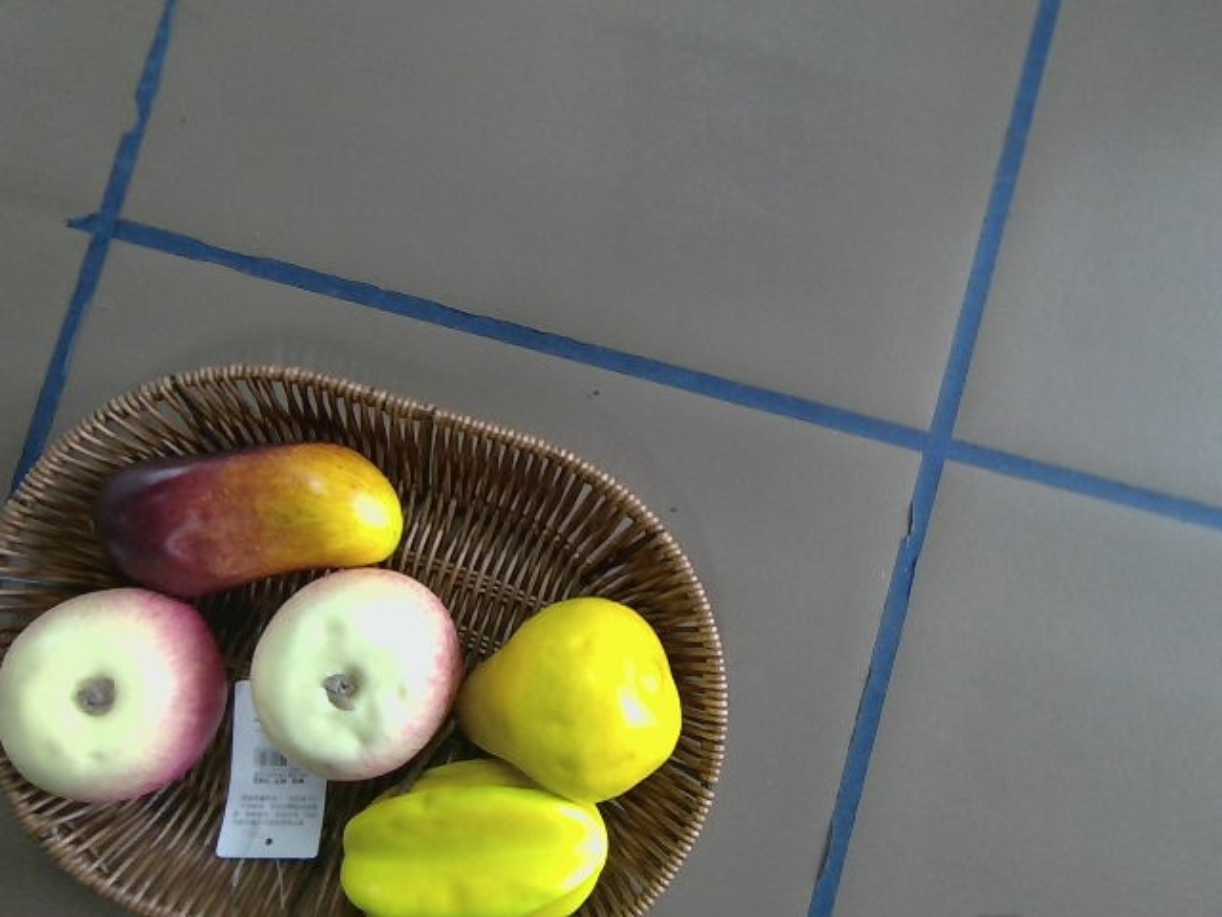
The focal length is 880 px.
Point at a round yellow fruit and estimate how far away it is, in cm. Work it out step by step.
Location: (575, 702)
Opposite edges: (513, 635), (651, 773)
Size in the image = √((651 − 513)² + (773 − 635)²) = 195 px
True size ≈ 7.3 cm
Distance from the camera = focal length × true size ÷ size in the image = 880 × 7.3 ÷ 195 = 32.9 cm
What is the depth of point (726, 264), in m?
0.409
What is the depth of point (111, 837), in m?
0.362
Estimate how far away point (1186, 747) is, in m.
0.398
